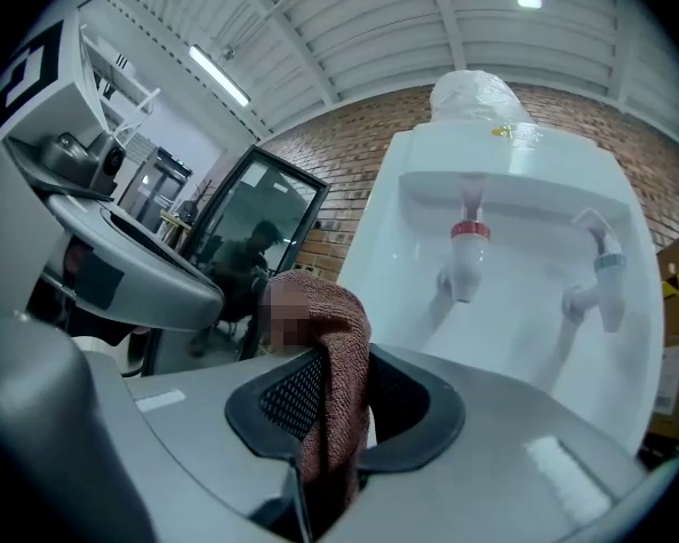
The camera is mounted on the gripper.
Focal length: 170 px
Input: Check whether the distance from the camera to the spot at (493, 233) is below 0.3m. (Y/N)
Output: Y
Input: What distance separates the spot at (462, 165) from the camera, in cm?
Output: 11.6cm
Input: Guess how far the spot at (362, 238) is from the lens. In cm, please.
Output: 14.8cm
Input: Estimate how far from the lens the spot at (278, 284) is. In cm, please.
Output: 11.4cm
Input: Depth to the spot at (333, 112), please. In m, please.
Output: 1.418m
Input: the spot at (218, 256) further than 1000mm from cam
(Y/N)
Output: N
